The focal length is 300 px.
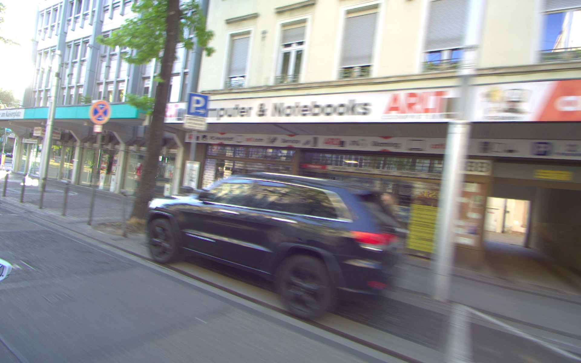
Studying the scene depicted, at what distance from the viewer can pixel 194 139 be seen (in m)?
12.9

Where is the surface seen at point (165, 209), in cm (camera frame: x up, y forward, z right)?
(-33, 513, -216)

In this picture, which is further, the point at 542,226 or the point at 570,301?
the point at 542,226

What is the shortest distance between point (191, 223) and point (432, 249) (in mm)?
6815

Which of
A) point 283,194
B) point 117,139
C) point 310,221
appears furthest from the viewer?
point 117,139

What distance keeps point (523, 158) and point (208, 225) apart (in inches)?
288

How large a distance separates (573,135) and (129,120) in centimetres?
1398

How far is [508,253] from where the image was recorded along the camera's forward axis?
40.3 feet

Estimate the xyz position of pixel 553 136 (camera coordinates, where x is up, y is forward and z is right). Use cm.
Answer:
(112, 660, 579)

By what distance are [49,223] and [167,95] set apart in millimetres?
4163

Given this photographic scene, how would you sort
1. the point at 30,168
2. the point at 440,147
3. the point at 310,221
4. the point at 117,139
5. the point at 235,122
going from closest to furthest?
the point at 310,221 → the point at 440,147 → the point at 235,122 → the point at 117,139 → the point at 30,168

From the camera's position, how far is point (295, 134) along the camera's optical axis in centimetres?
1026

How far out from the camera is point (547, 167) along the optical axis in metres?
7.11

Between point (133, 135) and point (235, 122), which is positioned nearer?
point (235, 122)

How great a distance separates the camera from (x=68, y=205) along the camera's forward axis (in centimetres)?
1028

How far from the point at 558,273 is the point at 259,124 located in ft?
32.6

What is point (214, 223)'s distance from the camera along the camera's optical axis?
453 centimetres

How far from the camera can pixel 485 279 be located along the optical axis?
681 centimetres

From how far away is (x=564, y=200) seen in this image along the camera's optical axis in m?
11.1

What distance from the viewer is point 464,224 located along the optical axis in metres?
7.70

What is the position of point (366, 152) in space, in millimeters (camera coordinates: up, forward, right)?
(1076, 9118, 2286)

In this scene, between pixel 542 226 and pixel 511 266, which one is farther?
pixel 542 226

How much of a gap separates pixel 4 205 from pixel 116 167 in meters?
6.97
